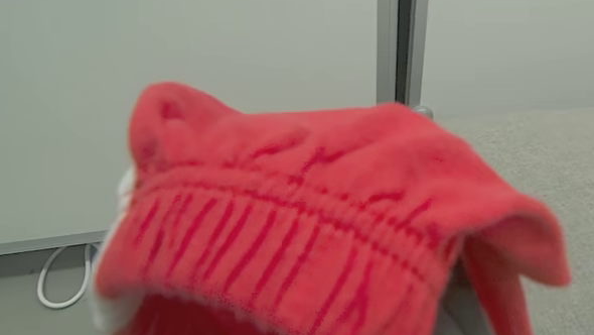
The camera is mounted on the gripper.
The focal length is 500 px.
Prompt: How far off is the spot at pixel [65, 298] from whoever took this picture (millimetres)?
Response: 820 mm

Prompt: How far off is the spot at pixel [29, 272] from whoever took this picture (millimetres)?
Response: 883 mm

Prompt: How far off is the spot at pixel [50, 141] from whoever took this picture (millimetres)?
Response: 742 mm

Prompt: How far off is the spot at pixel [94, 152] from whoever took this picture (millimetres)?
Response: 755 mm

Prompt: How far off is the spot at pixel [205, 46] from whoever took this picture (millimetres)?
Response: 690 mm

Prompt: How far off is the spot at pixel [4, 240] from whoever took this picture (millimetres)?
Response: 816 mm

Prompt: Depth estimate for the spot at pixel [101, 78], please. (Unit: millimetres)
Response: 702 mm

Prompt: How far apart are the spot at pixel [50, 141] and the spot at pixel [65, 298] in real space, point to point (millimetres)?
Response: 245 mm

